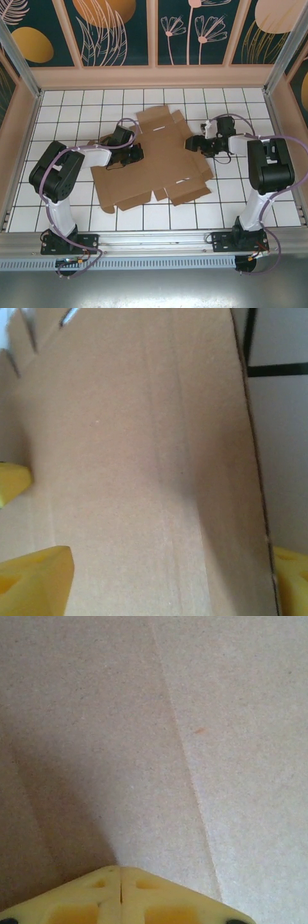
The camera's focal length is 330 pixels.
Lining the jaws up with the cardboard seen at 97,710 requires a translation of 1 centimeter to the left and 4 centimeters up.
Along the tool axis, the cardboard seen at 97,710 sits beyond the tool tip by 2 centimeters.
